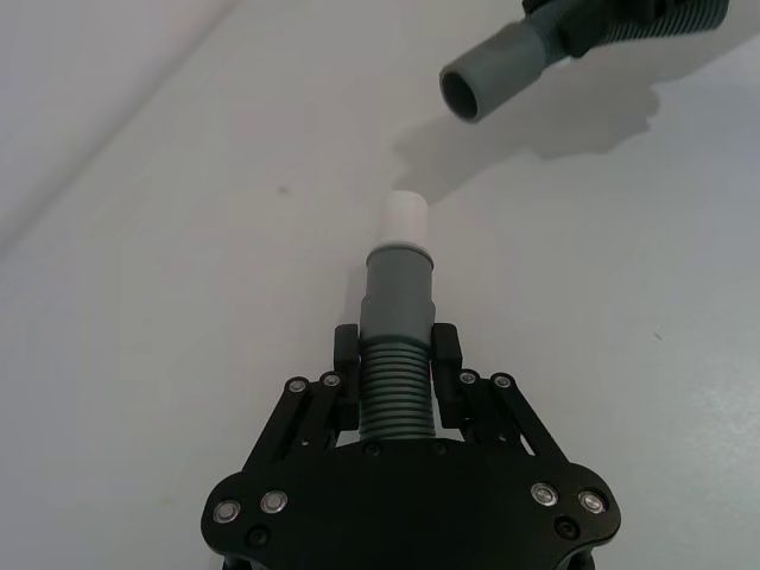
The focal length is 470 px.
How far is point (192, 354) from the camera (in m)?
0.174
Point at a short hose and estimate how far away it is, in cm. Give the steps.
Pixel: (394, 385)
Edge pixels: (360, 315), (434, 315)
Size in pixels = 434 - 360 = 74 px
Actual size: about 2.4 cm
Distance = focal length * actual size / size in pixels = 470 * 2.4 / 74 = 15.2 cm
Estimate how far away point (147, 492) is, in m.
0.142
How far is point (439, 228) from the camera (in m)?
0.212
